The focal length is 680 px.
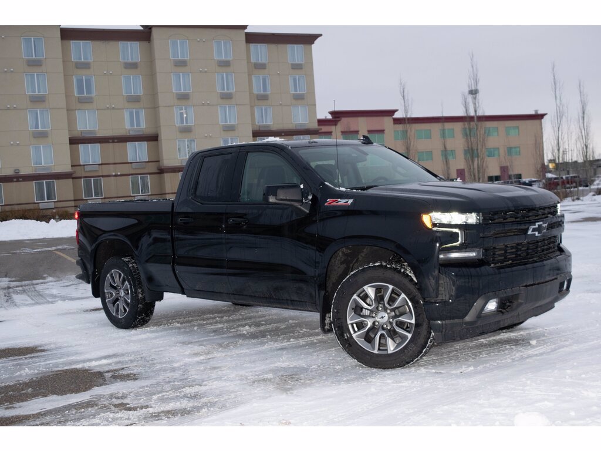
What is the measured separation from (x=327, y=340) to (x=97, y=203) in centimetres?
360

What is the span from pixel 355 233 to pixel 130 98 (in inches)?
1726

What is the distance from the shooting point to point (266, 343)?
6.73 m

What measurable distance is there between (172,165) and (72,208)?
7199 mm

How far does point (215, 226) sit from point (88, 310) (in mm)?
3612

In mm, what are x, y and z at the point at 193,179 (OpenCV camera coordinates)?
(-1140, -493, 7250)

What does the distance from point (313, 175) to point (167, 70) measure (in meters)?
42.1

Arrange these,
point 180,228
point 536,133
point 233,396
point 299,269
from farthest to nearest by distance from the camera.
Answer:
point 536,133 → point 180,228 → point 299,269 → point 233,396

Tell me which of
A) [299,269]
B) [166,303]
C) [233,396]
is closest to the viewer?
[233,396]

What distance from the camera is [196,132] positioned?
46.9 meters

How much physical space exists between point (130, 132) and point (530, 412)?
45.6 m

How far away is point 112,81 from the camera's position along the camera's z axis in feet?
152

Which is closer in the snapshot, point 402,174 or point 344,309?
point 344,309

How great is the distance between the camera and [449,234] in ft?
16.9

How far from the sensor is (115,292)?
8000 millimetres

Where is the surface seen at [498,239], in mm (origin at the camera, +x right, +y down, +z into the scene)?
(1545, 108, 5285)

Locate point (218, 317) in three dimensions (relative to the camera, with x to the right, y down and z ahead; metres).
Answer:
(-1.03, 1.14, 8.45)

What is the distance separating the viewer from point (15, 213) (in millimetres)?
39250

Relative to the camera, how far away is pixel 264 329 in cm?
748

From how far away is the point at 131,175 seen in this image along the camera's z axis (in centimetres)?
4769

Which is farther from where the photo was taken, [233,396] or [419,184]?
[419,184]

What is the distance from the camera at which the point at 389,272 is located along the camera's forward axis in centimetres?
537

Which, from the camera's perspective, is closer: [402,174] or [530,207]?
[530,207]
